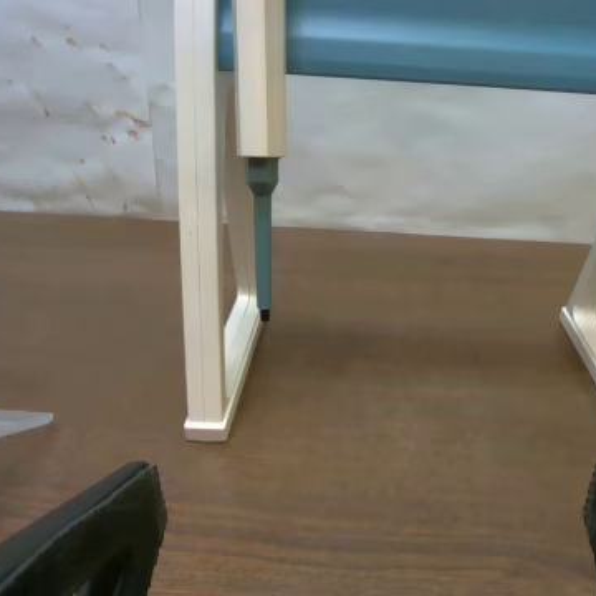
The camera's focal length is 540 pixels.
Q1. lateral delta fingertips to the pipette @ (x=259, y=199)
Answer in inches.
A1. Left by 2.6 inches.

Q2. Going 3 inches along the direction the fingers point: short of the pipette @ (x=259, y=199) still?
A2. Yes.

